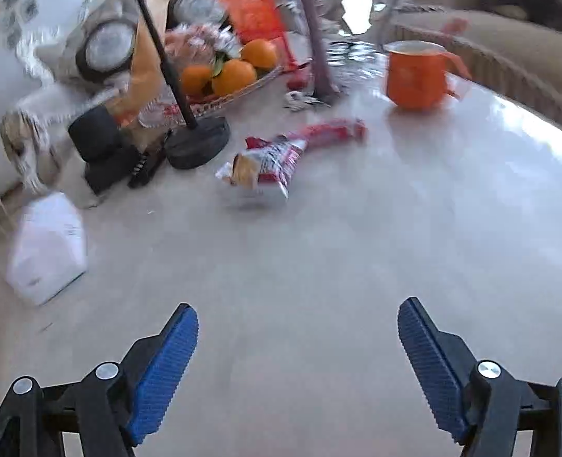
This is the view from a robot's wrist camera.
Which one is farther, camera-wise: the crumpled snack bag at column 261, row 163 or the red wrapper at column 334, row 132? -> the red wrapper
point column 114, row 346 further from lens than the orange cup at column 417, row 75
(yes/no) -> no
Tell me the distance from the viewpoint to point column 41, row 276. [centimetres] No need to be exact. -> 28 cm
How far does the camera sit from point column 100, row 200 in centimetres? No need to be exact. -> 43 cm
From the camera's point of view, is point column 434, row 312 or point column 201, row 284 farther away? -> point column 201, row 284
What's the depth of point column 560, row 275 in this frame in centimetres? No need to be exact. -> 16 cm
